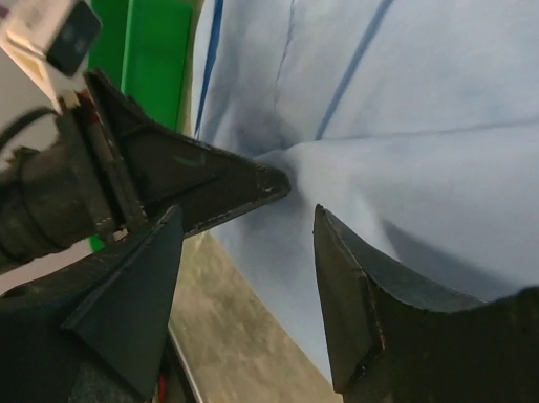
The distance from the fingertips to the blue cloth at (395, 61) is 10 centimeters.
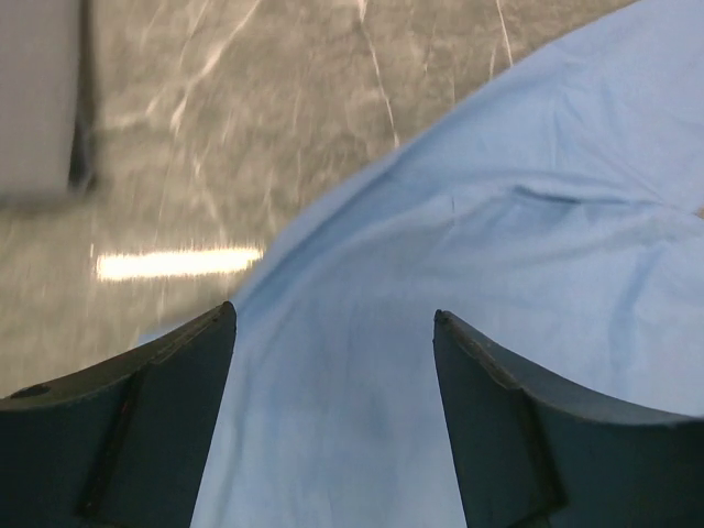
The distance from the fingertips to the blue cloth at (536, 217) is 22 centimeters.
